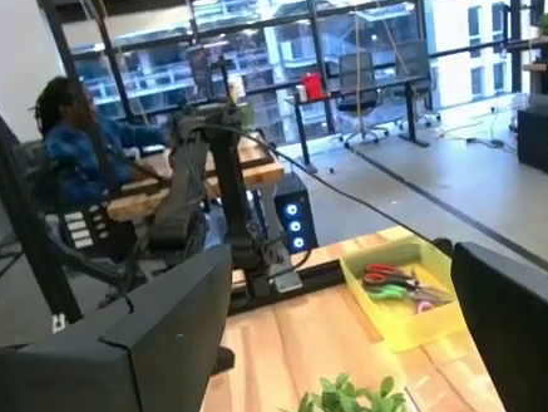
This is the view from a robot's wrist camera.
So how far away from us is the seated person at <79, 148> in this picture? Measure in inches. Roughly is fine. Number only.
77
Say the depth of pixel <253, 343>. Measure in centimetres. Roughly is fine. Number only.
76
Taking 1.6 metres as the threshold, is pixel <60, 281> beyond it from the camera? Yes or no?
No
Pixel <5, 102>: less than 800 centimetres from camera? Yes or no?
Yes
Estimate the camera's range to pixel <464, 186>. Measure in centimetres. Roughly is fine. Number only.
329
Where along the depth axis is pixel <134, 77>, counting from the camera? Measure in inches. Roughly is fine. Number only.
182
